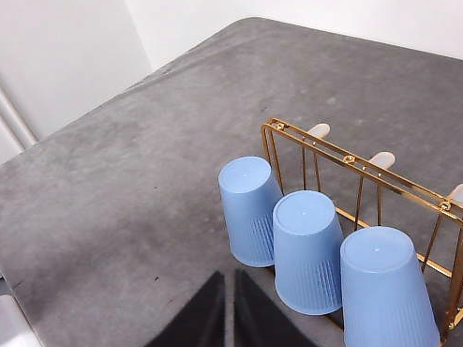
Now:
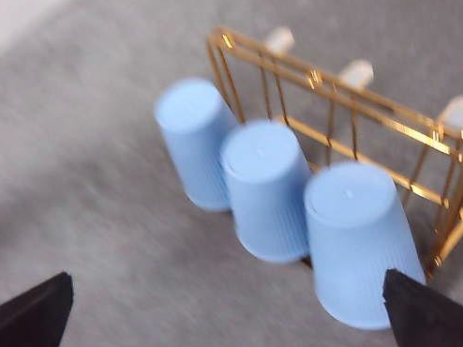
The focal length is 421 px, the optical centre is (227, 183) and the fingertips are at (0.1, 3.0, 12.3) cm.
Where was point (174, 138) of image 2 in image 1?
[231, 198]
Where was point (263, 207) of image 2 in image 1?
[303, 259]
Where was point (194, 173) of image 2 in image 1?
[243, 233]
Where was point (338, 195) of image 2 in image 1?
[368, 249]
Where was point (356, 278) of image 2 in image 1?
[382, 323]
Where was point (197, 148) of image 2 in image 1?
[249, 209]
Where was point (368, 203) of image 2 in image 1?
[392, 256]
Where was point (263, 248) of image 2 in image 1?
[300, 300]
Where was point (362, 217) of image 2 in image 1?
[387, 266]
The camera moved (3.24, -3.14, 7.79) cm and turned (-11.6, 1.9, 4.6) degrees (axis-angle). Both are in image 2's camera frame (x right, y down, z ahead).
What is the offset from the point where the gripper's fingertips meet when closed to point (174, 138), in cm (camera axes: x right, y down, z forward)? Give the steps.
In image 1: (231, 198)
Lens distortion: small
Without the rotation = (231, 198) rotated by (11.6, -1.9, -4.6) degrees = (215, 112)
Parallax in x = 215 - 174 = 41 px
Pixels from centre = 215 - 227 = -12 px
Depth = (focal length * move right - pixels from centre * move ahead) / parallax = (421 * 3.24 - (-12) * 7.79) / 41 = (1364.04 - (-93.48)) / 41 = 1457.52 / 41 = 35.5 cm
Right of the camera = (x - centre x) * depth / focal length = (174 - 227) * 35.5 / 421 = -4.5 cm
Down from the camera = (y - centre y) * depth / focal length = (138 - 183) * 35.5 / 421 = -3.8 cm
Offset = (right, down, depth) - fingertips = (-4.5, -3.8, 35.5) - (0.1, 3.0, 12.3) = (-4.6, -6.8, 23.2) cm
Between the fingers? no
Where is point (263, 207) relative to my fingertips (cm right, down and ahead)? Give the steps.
In image 1: (303, 259)
Lens distortion: small
Without the rotation = (303, 259) rotated by (11.6, -1.9, -4.6) degrees = (290, 167)
Parallax in y = 167 - 207 = -40 px
Pixels from centre = 167 - 183 = -16 px
Depth = (focal length * move down - pixels from centre * move ahead) / parallax = (421 * (-3.14) - (-16) * 7.79) / (-40) = (-1321.94 - (-124.64)) / (-40) = -1197.3 / (-40) = 29.9 cm
Right of the camera = (x - centre x) * depth / focal length = (263 - 227) * 29.9 / 421 = 2.6 cm
Down from the camera = (y - centre y) * depth / focal length = (207 - 183) * 29.9 / 421 = 1.7 cm
Offset = (right, down, depth) - fingertips = (2.6, 1.7, 29.9) - (0.1, 3.0, 12.3) = (2.5, -1.3, 17.6) cm
Between the fingers? no
